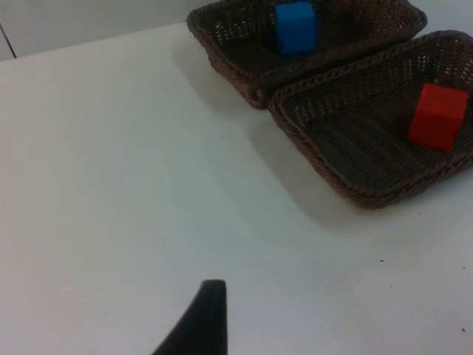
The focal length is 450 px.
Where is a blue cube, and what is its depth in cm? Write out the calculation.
Position in the image: (295, 27)
Edges: (275, 29), (315, 27)
Size in pixels = sqrt((315 - 275)^2 + (29 - 27)^2) = 40 px
True size ≈ 5.4 cm
Distance = focal length * true size / size in pixels = 450 * 5.4 / 40 = 60.8 cm
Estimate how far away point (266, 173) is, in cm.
53.2
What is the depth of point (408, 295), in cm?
42.7
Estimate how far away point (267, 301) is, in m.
0.427
